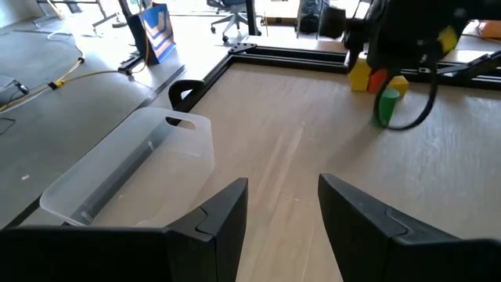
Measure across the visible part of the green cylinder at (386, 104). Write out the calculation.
Actual span ≈ 6.6 cm
Endpoints: (378, 126), (392, 89)
Apparent span = √((392 − 378)² + (126 − 89)²) = 40 px
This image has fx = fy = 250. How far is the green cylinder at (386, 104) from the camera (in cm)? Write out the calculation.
Distance = focal length × actual span / apparent span = 250 × 6.6 / 40 = 41.2 cm
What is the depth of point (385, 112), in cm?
42.0
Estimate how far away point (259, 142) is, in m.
0.442
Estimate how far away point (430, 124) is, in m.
0.431
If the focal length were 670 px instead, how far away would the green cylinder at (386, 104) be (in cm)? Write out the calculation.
Distance = focal length × actual span / apparent span = 670 × 6.6 / 40 = 110.5 cm
